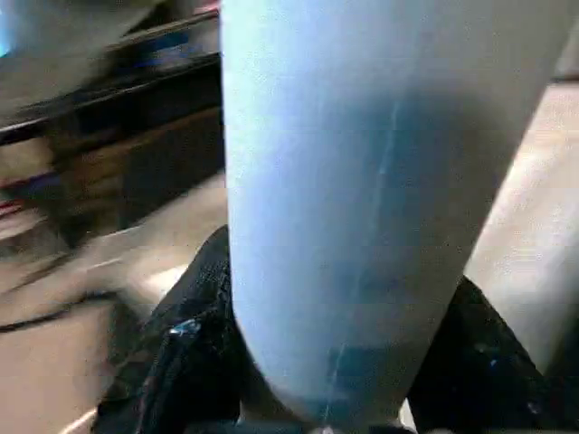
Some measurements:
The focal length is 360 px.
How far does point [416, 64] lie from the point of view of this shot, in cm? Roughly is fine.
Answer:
4
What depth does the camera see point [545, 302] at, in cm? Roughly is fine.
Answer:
25
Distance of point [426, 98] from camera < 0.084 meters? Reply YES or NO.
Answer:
YES
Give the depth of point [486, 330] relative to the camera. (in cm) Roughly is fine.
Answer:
7
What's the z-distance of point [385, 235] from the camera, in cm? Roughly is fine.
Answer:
5
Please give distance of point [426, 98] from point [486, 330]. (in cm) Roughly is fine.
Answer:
5
